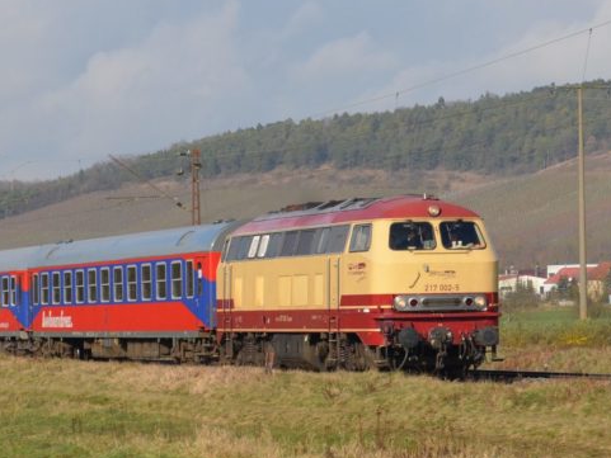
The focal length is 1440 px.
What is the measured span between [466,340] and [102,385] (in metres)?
11.9

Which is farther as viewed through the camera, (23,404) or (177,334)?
(177,334)

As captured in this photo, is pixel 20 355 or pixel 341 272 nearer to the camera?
pixel 341 272

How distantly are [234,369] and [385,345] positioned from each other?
5.08m

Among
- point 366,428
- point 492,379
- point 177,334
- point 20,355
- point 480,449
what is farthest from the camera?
point 20,355

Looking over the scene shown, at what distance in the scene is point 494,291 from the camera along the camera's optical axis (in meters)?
34.1

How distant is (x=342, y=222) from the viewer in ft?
114

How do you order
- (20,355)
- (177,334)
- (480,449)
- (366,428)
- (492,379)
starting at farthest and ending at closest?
(20,355)
(177,334)
(492,379)
(366,428)
(480,449)

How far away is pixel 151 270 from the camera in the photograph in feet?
147

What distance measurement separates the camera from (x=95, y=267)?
4922cm

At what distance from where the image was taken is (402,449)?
23374 mm

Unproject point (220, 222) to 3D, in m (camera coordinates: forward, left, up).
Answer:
(42.82, 2.53, 0.19)

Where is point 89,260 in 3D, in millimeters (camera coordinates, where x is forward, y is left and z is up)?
(50029, 7501, -1105)

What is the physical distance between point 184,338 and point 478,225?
461 inches

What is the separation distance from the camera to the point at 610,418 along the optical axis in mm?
27115

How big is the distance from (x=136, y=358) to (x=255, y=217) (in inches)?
365

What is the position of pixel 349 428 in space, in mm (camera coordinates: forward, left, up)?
(28436, -877, -3935)

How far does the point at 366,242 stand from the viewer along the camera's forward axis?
33433mm

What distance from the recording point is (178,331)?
42.9m

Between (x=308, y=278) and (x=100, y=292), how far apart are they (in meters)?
15.0

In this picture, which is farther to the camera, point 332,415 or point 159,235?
point 159,235

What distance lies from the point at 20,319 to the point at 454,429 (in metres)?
31.6

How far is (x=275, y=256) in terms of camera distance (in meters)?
37.2
